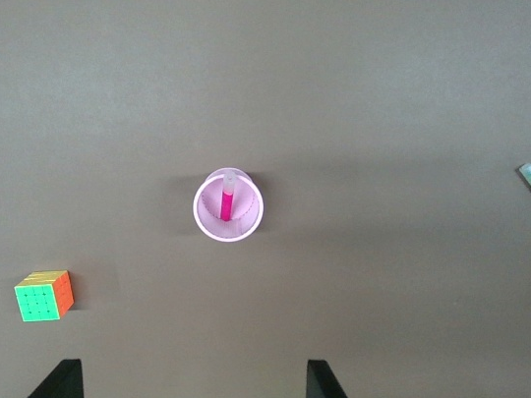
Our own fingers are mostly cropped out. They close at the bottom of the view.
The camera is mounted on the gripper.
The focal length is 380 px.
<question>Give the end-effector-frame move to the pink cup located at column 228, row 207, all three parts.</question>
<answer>Right 0.9 inches, up 2.9 inches, forward 15.3 inches.</answer>
